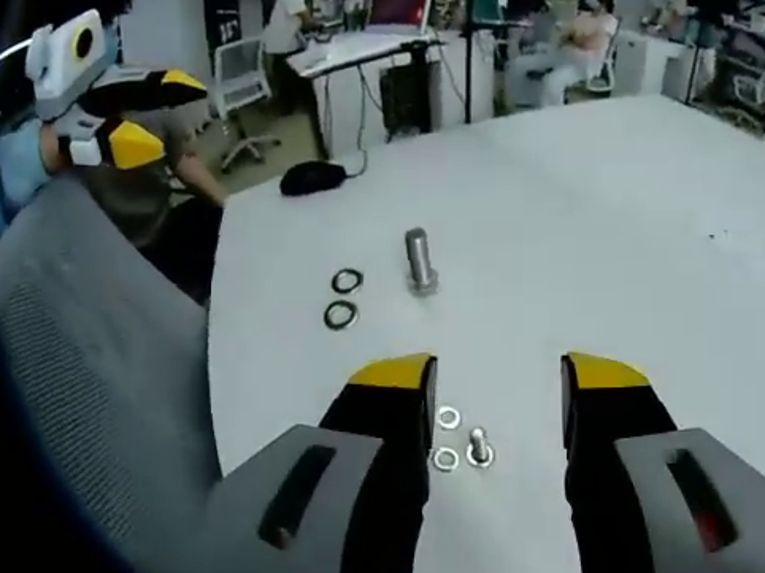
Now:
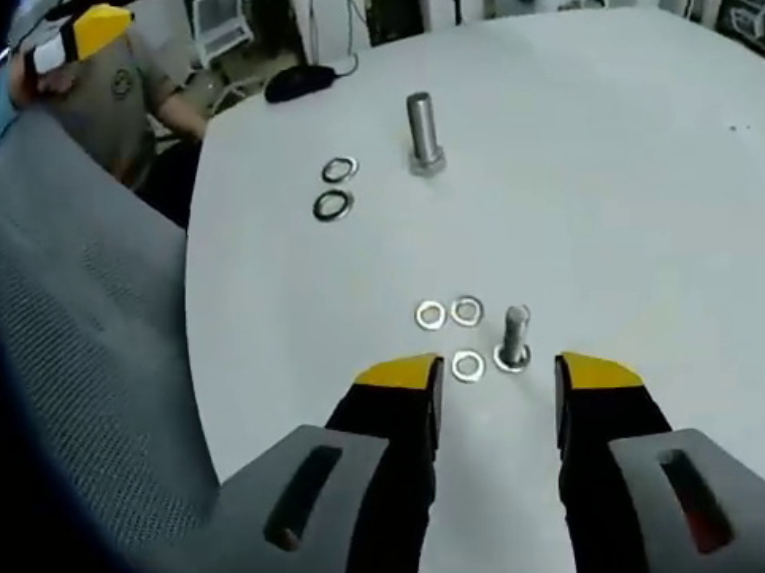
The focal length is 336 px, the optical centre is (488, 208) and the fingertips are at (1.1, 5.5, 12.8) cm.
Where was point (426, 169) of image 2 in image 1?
[420, 291]
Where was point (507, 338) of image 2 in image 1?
[474, 445]
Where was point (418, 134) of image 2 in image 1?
[415, 263]
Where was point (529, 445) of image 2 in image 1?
[511, 512]
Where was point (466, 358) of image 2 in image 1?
[445, 454]
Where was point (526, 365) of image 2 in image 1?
[492, 462]
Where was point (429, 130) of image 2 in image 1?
[424, 263]
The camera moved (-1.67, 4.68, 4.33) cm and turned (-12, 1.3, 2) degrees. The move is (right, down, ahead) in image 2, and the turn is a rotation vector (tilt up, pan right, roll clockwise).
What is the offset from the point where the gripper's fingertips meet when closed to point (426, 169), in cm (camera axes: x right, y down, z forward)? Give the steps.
Match in image 1: (420, 291)
Lens distortion: too large to triangulate
Depth ≈ 26.6 cm
Right of the camera = (x - centre x) * depth / focal length = (426 - 488) * 26.6 / 336 = -4.9 cm
Down from the camera = (y - centre y) * depth / focal length = (169 - 208) * 26.6 / 336 = -3.1 cm
Offset = (right, down, depth) - fingertips = (-4.9, -3.1, 26.6) - (1.1, 5.5, 12.8) = (-6.0, -8.6, 13.8) cm
Between the fingers? no
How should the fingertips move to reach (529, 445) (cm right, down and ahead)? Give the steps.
Match in image 1: (511, 512)
Lens distortion: too large to triangulate
Depth ≈ 13.5 cm
Right of the camera ≈ 2.0 cm
Down from the camera ≈ 11.7 cm
Offset = (right, down, depth) - fingertips = (2.0, 11.7, 13.5) - (1.1, 5.5, 12.8) = (0.9, 6.2, 0.7) cm
Between the fingers? no
